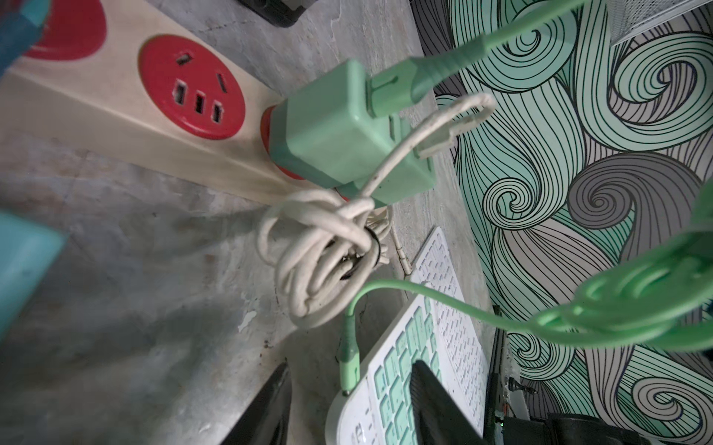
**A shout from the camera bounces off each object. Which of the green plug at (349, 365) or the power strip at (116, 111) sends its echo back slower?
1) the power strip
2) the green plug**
2

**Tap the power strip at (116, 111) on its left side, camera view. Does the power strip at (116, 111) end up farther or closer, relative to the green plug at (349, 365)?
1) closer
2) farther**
1

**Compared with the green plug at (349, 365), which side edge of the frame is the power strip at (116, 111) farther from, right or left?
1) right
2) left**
1

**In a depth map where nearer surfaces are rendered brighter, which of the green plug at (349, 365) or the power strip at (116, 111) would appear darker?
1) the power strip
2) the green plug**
2

